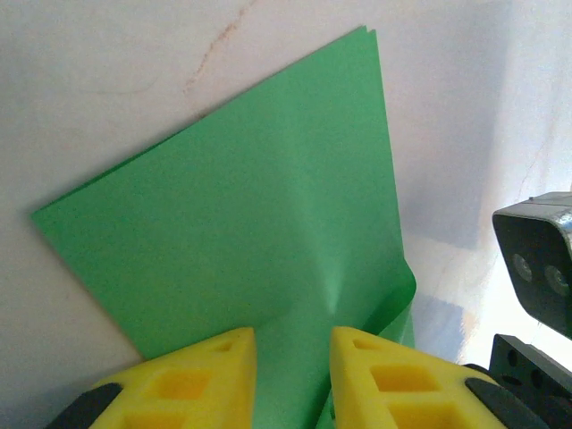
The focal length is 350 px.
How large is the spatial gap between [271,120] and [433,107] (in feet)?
0.283

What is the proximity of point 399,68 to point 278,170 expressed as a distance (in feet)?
0.203

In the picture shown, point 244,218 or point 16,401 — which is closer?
point 16,401

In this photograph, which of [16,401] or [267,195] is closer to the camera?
[16,401]

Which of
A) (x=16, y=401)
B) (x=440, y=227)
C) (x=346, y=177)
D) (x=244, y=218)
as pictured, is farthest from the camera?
(x=440, y=227)

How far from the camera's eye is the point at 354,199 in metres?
0.114

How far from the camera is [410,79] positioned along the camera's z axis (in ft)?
0.402

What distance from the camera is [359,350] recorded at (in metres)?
0.075

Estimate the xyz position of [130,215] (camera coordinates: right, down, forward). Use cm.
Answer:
(-2.9, 0.0, 6.4)

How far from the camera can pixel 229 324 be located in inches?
3.44

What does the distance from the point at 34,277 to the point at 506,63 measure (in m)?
0.228

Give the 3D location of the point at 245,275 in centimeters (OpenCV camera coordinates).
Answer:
(-1.0, 1.5, 8.8)

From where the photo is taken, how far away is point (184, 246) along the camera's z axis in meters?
0.074

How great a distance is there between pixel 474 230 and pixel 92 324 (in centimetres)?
21.1

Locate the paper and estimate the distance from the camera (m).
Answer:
(250, 223), 0.085 m

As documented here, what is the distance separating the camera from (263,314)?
9.5 centimetres

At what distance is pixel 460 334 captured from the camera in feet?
0.804

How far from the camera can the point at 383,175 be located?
12.4 centimetres
